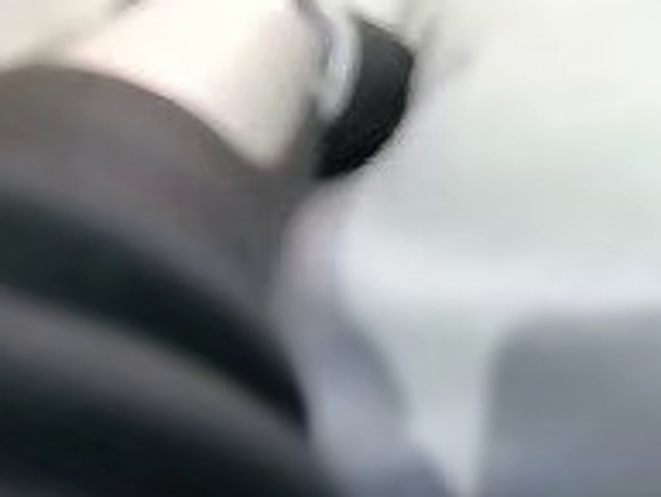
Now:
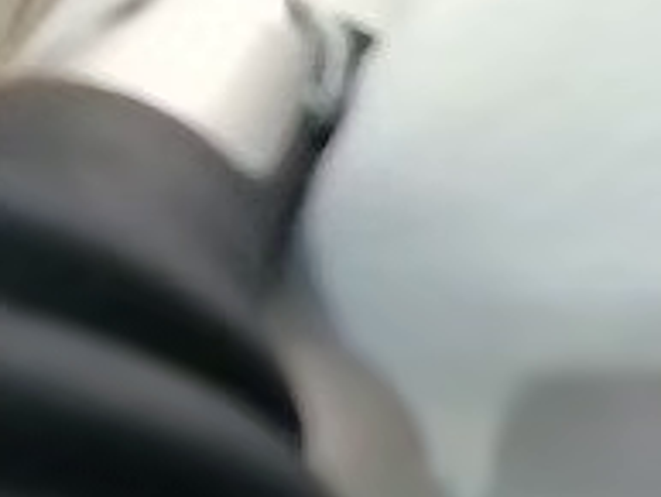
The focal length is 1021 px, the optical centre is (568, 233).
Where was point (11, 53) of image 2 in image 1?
out of view
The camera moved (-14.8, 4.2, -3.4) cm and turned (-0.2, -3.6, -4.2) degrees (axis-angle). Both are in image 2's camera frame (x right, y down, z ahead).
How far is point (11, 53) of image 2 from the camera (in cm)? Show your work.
In image 1: out of view, so can't triangulate
Depth ≈ 67.5 cm
